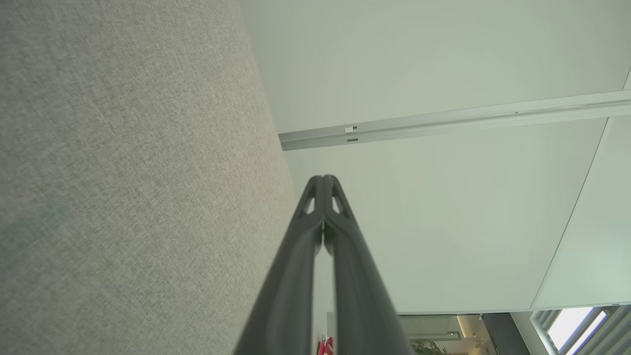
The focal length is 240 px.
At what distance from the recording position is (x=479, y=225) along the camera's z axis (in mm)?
840

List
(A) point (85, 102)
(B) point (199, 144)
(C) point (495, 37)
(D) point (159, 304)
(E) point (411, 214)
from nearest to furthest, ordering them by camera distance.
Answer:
(A) point (85, 102)
(D) point (159, 304)
(B) point (199, 144)
(C) point (495, 37)
(E) point (411, 214)

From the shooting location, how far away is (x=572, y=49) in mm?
540

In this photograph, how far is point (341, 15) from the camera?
57.8cm

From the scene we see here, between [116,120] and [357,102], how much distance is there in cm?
61.3

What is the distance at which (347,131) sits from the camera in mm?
734

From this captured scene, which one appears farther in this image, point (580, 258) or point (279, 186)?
point (580, 258)

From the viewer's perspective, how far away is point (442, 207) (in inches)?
32.51

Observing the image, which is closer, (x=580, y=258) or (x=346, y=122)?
(x=346, y=122)

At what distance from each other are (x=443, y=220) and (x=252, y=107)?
80.6 centimetres

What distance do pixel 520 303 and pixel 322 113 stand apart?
4.073 ft

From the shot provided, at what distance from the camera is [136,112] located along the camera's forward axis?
150 mm

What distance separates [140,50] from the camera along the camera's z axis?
157 mm

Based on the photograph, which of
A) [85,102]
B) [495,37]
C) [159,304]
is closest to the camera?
[85,102]

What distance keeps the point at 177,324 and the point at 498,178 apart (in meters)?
0.881

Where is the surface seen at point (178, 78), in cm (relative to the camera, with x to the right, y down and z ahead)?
(-11.0, -7.0, 18.8)

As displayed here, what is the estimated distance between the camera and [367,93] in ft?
2.187

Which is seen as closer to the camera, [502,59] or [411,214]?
[502,59]

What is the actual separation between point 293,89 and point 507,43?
0.541 m

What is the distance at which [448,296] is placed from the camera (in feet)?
3.498

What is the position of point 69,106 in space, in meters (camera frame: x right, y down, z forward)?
(-0.124, -0.030, 0.114)

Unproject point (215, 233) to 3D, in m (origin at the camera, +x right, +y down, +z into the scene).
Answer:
(-0.091, 0.060, 0.215)

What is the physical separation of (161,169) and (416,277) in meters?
1.125
